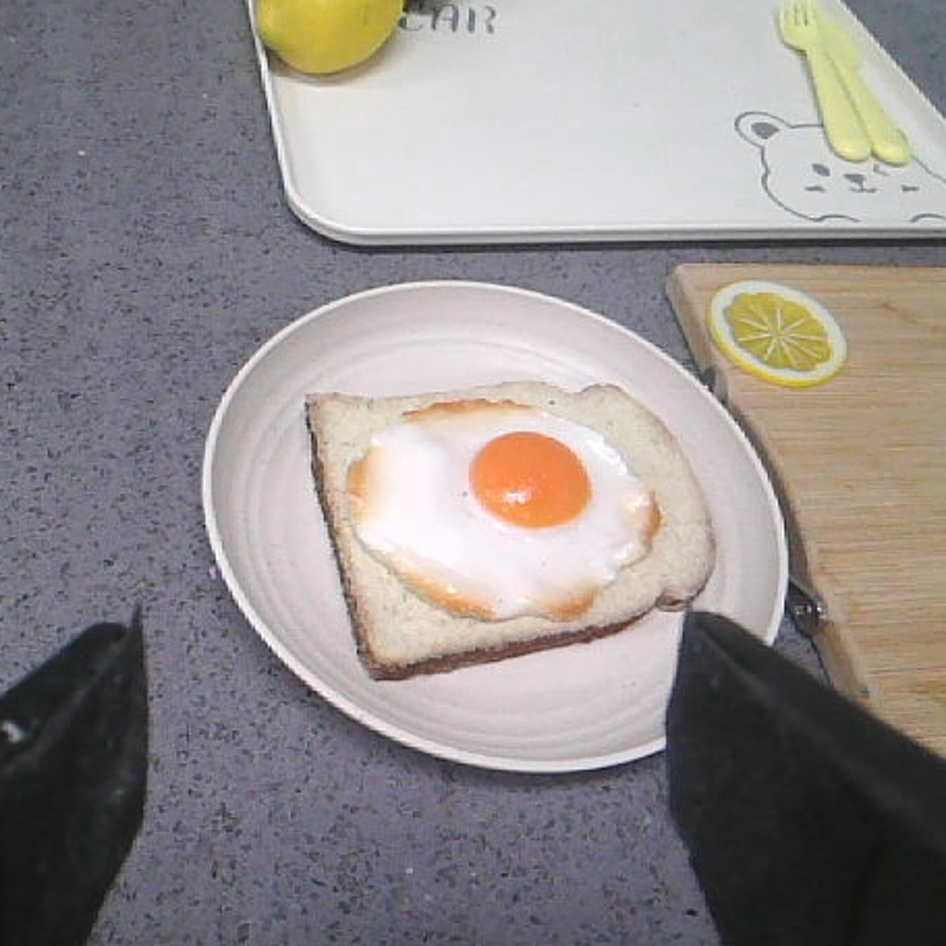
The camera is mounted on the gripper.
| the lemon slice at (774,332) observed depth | 17.1 in. |
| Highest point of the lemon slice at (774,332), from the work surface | 0.7 in. |
